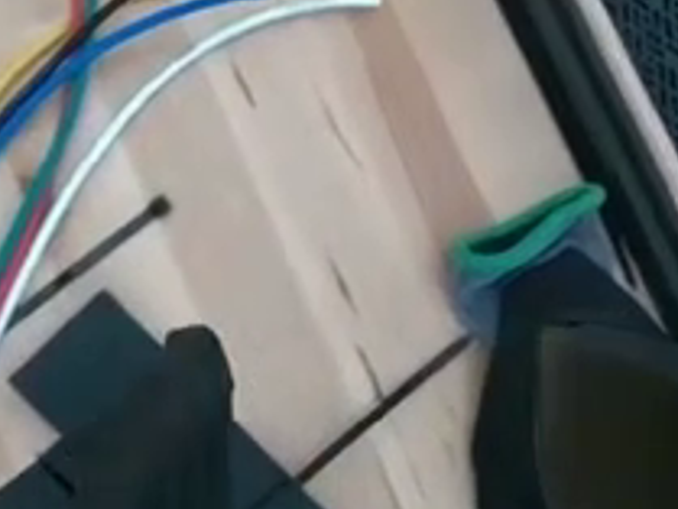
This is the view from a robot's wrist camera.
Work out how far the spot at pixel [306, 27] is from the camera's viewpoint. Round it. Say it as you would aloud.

forty-four centimetres

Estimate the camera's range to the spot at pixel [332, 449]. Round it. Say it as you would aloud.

forty-two centimetres

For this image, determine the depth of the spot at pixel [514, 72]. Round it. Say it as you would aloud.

forty-six centimetres

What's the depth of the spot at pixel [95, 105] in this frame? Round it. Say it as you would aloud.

forty-two centimetres

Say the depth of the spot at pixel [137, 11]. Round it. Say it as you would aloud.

forty-three centimetres

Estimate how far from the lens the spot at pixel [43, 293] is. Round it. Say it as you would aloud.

forty centimetres

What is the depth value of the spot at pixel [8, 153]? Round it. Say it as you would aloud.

forty-one centimetres

